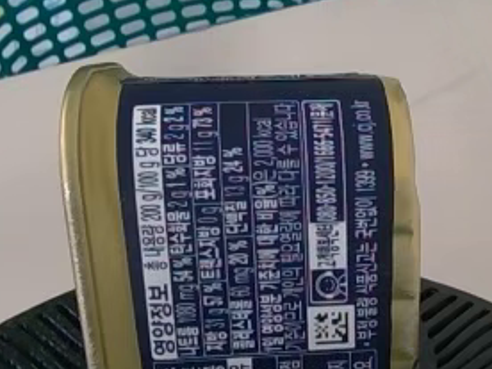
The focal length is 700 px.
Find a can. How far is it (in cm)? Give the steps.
Location: (245, 214)
Edges: (86, 345), (418, 314)
Span in the image = √((418 - 86)² + (345 - 314)²) = 333 px
Real span ≈ 4.6 cm
Distance = focal length × real span / span in the image = 700 × 4.6 / 333 = 9.7 cm
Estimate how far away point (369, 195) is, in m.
0.093
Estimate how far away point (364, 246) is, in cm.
9.5
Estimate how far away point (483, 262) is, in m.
0.373
